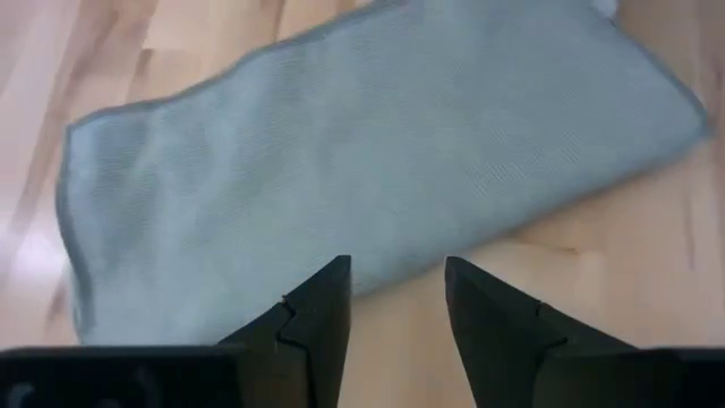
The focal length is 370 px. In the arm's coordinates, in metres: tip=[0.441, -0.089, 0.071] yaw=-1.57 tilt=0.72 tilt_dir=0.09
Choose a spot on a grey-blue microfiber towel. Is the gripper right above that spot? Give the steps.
Grey-blue microfiber towel: pixel (397, 134)
Going straight down, the gripper lands at: (400, 297)
Gap right in the image: about 0.002 m
Gap up in the image: about 0.081 m
Image right, in the arm's axes = (cos(yaw), sin(yaw)) = (cos(-1.57), sin(-1.57)) = (0.001, -1.000)
Image up, in the arm's axes = (-sin(yaw), cos(yaw)) = (1.000, 0.001)
Move = gap right * image right + gap up * image up = 0.002 * (0.001, -1.000) + 0.081 * (1.000, 0.001) = (0.081, -0.002) m
New position = tip + move = (0.441, -0.089) + (0.081, -0.002) = (0.522, -0.091) m
Distance to move = sqrt(0.081^2 + (-0.002)^2) = 0.081 m
Lined up (within 0.02 m)? 0.081 >= 0.02, so no
